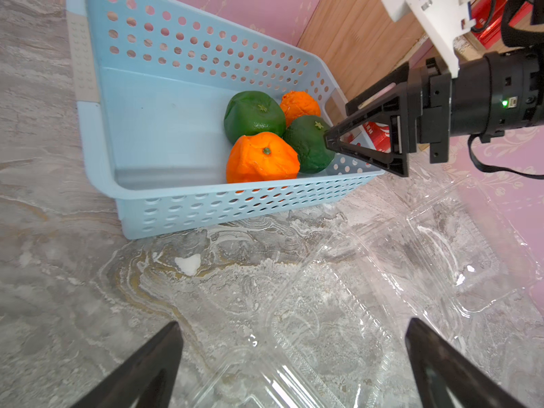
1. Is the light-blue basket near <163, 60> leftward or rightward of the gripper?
Left.
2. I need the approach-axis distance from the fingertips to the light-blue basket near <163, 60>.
244 mm.
